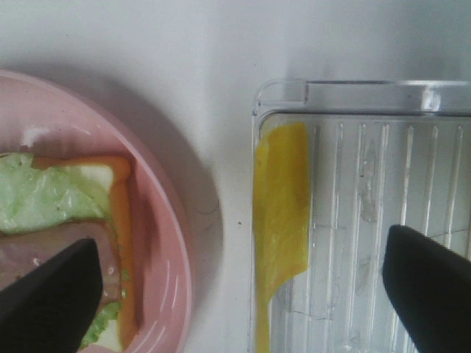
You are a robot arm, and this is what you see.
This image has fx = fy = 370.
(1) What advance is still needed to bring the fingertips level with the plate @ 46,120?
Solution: 0.101 m.
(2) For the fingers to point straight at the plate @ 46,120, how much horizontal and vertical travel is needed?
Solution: Left by 0.102 m and up by 0.021 m.
